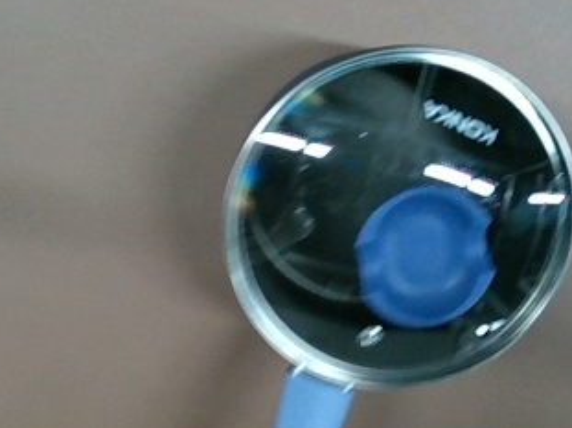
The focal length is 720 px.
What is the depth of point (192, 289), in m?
0.440
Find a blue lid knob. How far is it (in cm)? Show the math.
Position in the image: (425, 263)
Edges: (416, 188), (435, 325)
Size in pixels = sqrt((435 - 416)^2 + (325 - 188)^2) = 138 px
Physical size ≈ 5.9 cm
Depth = focal length * physical size / size in pixels = 720 * 5.9 / 138 = 30.8 cm
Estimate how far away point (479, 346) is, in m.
0.360
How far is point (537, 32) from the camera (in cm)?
40.4
